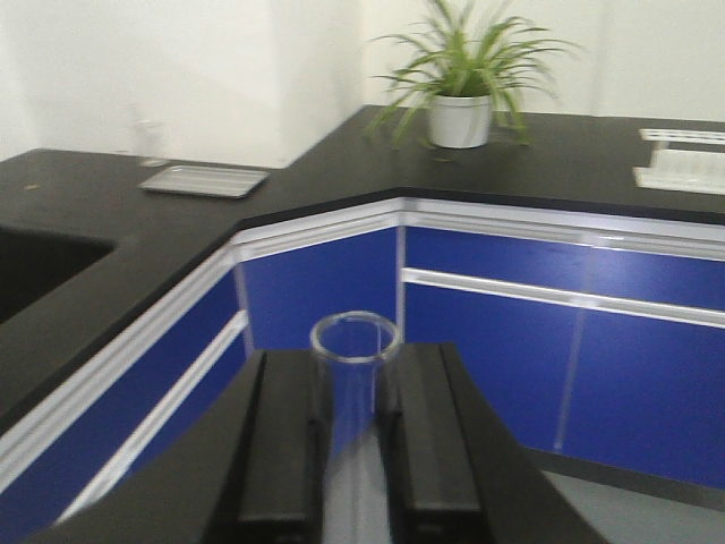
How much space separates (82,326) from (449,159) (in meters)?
0.879

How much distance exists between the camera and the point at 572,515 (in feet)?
0.226

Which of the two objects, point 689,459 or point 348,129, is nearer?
point 689,459

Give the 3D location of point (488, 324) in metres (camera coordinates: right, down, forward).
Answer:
(0.313, 0.173, 1.269)

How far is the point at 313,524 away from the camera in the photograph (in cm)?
7.4

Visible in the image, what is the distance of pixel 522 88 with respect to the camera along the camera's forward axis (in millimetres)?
1682

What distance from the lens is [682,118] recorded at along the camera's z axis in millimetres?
1594

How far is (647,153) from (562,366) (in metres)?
0.531

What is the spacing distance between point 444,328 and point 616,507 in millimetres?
567

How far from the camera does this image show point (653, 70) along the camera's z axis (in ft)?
5.137

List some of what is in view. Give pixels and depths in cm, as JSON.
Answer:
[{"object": "slim tube", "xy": [352, 436], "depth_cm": 10.4}]

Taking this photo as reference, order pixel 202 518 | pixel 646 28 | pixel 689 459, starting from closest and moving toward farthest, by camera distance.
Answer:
pixel 202 518
pixel 689 459
pixel 646 28

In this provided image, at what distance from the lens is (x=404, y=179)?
118.7 cm

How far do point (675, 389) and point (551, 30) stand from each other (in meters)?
1.007

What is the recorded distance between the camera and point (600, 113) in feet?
5.420

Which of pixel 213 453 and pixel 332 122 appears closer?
pixel 213 453

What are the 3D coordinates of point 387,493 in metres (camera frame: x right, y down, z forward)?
(0.006, 0.040, 0.091)

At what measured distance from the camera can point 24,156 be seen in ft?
4.573
